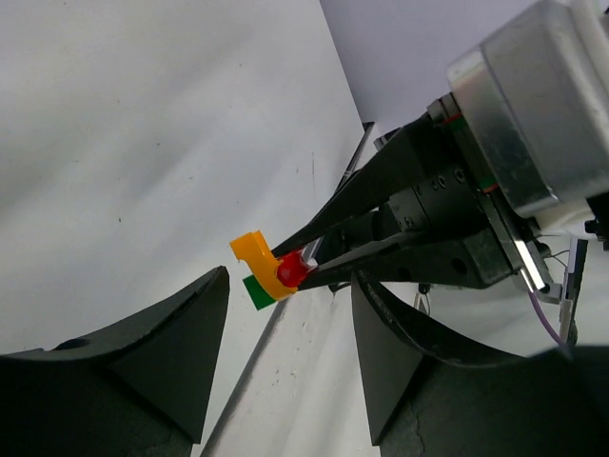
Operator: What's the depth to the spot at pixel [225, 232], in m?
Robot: 0.397 m
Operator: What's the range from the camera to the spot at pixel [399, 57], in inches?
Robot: 26.4 in
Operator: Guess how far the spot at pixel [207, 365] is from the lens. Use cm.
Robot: 12.1 cm
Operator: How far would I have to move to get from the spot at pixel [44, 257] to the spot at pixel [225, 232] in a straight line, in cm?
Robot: 17.6 cm
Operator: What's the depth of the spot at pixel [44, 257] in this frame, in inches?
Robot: 9.7 in
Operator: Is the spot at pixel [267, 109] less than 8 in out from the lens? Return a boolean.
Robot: false
